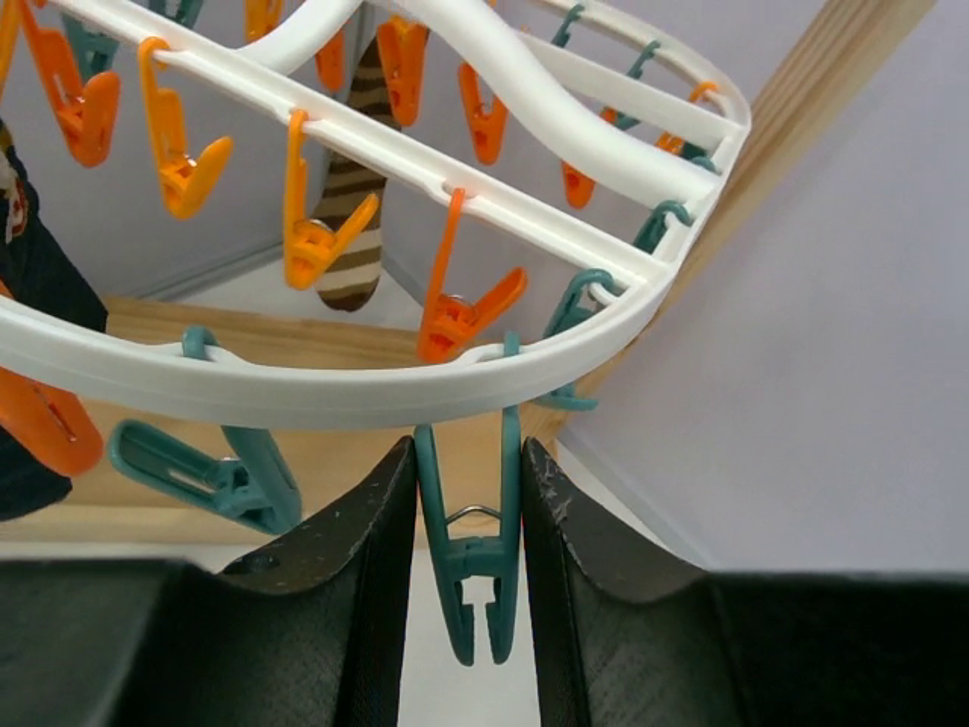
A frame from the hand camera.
[request] How far is the teal clip at pixel (x=470, y=559) from my fingertips? Roughly is fine.
[reply] Roughly 27 mm.
